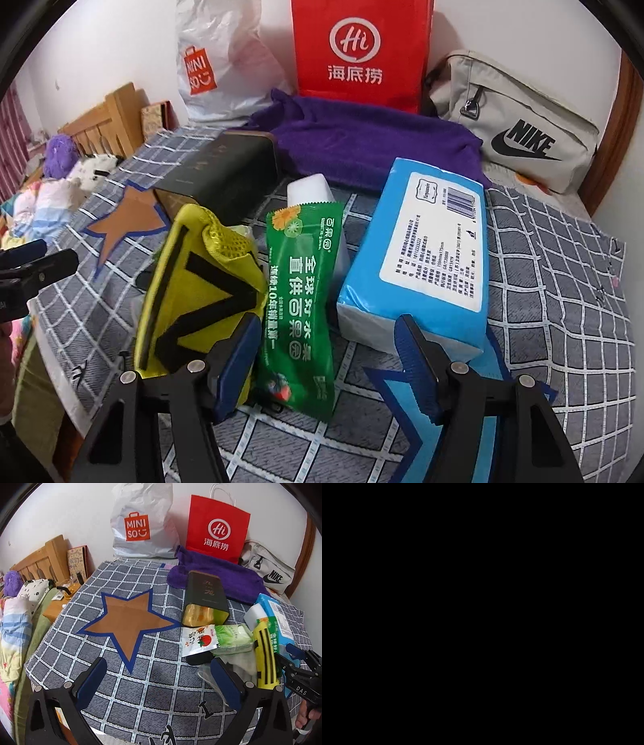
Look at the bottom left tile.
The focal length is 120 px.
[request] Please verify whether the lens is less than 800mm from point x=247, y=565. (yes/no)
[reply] yes
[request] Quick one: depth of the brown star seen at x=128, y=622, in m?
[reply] roughly 0.232m
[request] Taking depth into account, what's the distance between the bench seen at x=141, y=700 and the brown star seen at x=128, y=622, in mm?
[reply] roughly 142mm
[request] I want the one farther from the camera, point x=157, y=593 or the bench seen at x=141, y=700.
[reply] point x=157, y=593
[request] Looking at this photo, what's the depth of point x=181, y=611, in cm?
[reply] roughly 25.3cm
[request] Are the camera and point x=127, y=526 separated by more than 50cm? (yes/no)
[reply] no
